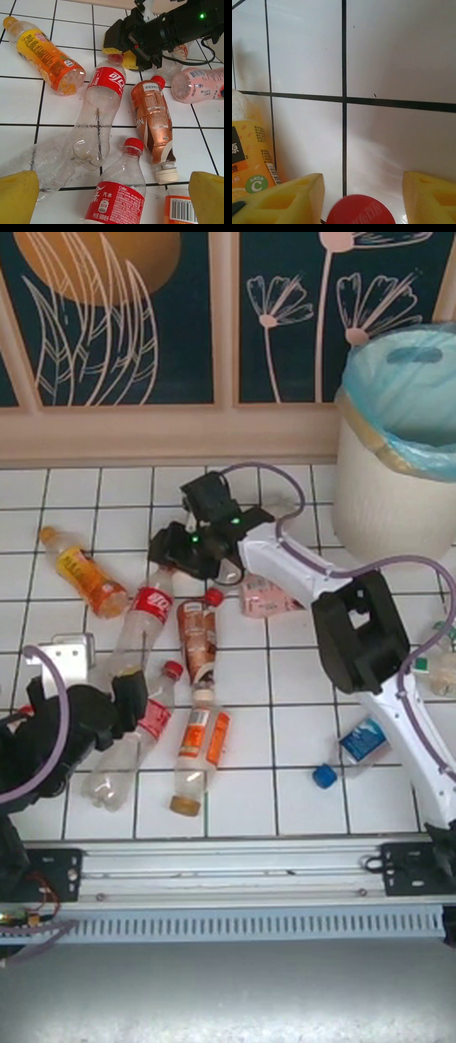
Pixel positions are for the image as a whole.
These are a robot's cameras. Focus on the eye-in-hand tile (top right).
gap fingertips the orange juice bottle at x=233, y=163 ... 11.4 centimeters.
